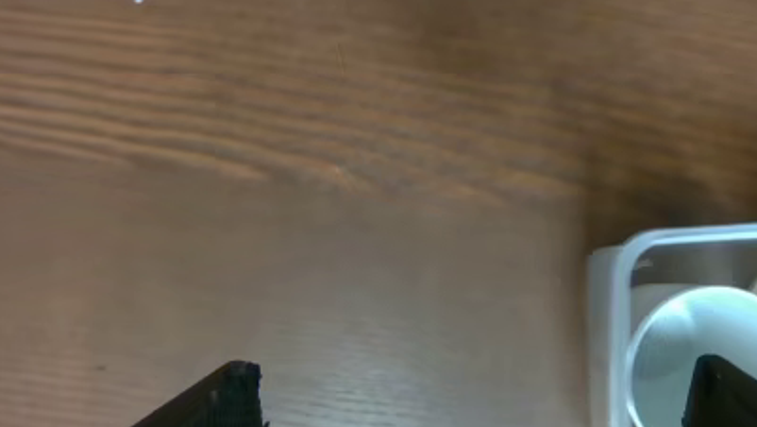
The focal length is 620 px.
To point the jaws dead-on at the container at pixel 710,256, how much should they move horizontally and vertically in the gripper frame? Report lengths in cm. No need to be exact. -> right 14, then down 12
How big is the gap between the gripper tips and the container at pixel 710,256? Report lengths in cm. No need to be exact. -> 28
